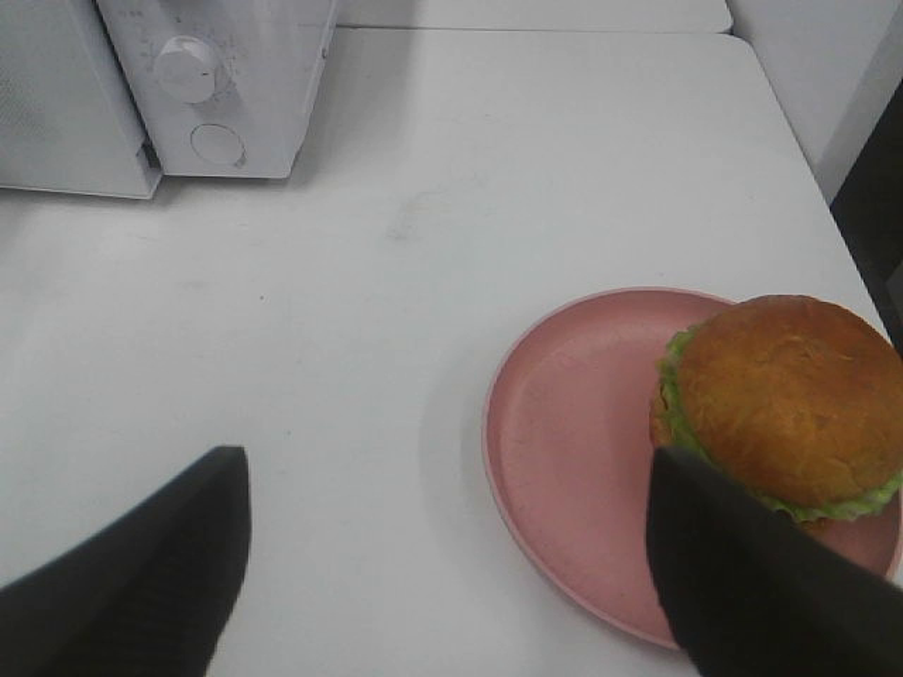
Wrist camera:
Robot, how far up or down in your own frame do you need to shift to line up with the microwave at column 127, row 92 (metres)? Reply in plain English.
In the wrist camera image, the vertical offset of the microwave from the gripper's pointing line is 0.039 metres up.
Compare the burger and the round button at column 217, row 144: which is nearer the fingertips? Reply in plain English.
Out of the burger and the round button at column 217, row 144, the TCP is closer to the burger.
From the tips of the fingers, how far forward along the approach axis is the pink plate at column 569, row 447 (metres)? Reply in plain English.
Measured along the approach axis, the fingertips are short of the pink plate by 0.225 metres.
Along the direction of approach, how far does the microwave lie ahead of the tips (metres)? Reply in plain English.
The remaining forward travel before the fingers are even with the microwave is 0.395 metres.
hmm, the microwave... left of my hand or right? Reply in plain English.
To line up with the microwave, the gripper must shift left.
Sideways, where's the pink plate compared to the fingertips (metres)? Reply in plain English.
The sideways correction needed to align the end effector with the pink plate is 0.068 metres right.
